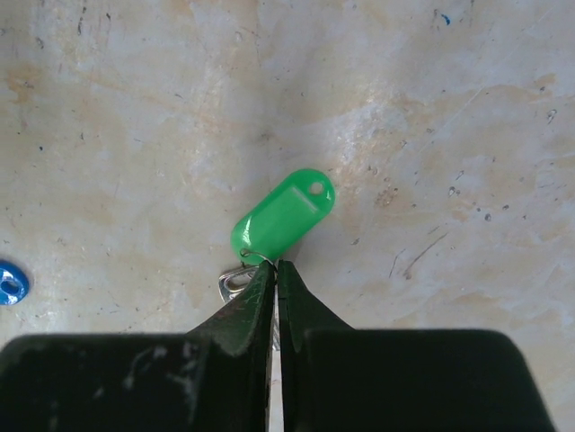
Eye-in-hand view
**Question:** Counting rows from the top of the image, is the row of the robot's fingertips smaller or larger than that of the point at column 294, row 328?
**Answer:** Smaller.

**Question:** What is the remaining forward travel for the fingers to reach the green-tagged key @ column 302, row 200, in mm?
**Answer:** 13 millimeters.

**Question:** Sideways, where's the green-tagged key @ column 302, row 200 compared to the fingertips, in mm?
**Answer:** 10 millimeters right.

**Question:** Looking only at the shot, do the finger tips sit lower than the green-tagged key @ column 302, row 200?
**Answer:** Yes.

